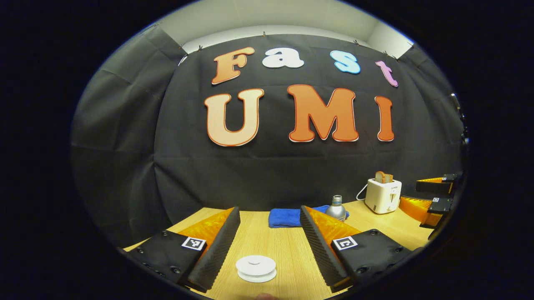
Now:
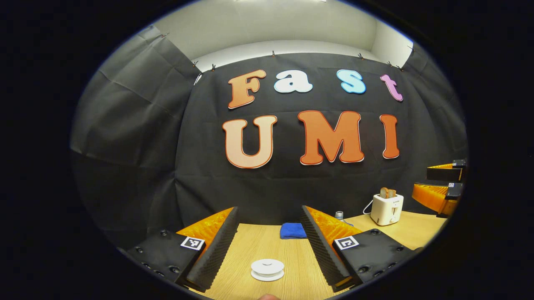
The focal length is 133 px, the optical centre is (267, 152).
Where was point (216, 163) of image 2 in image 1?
[197, 143]
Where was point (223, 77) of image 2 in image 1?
[209, 56]
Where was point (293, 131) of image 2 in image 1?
[282, 106]
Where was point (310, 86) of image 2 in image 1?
[301, 62]
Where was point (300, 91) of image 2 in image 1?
[290, 67]
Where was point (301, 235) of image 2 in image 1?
[292, 223]
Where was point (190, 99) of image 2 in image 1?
[173, 79]
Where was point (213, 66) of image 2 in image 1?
[200, 47]
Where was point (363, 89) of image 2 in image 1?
[357, 70]
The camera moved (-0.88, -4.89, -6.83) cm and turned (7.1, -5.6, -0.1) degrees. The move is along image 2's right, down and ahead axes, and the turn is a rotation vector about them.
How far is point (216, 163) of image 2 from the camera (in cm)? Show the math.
Same point in image 1: (197, 143)
Lens distortion: too large to triangulate
Depth by eye: about 71.6 cm
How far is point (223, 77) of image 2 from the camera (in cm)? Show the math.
Same point in image 1: (209, 56)
Lens distortion: too large to triangulate
Depth by eye: about 81.3 cm
